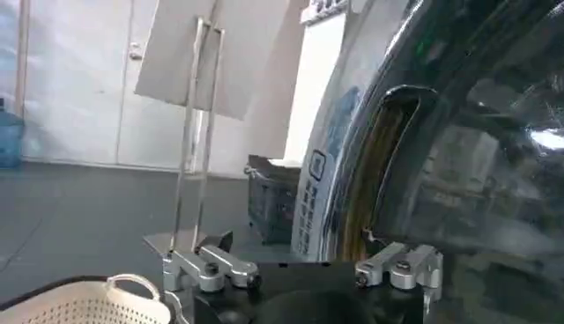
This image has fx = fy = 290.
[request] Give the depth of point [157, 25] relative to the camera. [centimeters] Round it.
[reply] Point [157, 25] sits about 102 cm away.
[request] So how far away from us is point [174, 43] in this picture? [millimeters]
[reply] It's roughly 1062 mm from the lens.
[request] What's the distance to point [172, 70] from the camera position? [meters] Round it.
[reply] About 1.10 m.
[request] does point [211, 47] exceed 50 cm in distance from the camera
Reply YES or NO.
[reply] YES
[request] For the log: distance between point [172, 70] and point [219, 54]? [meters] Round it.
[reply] The distance is about 0.19 m.
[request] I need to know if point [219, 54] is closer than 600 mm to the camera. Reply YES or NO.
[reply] NO
